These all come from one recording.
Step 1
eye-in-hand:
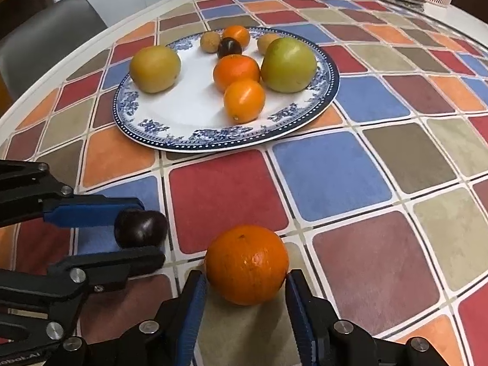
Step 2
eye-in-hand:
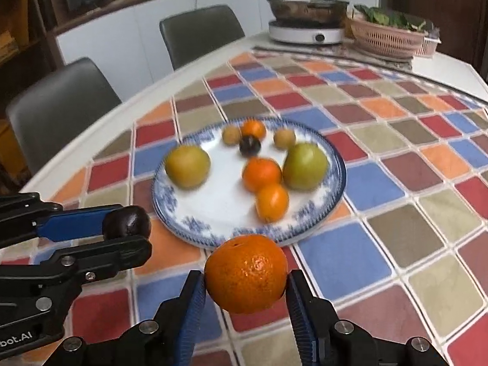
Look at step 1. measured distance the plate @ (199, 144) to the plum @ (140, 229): 77 millimetres.
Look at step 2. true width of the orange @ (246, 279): 37 millimetres.
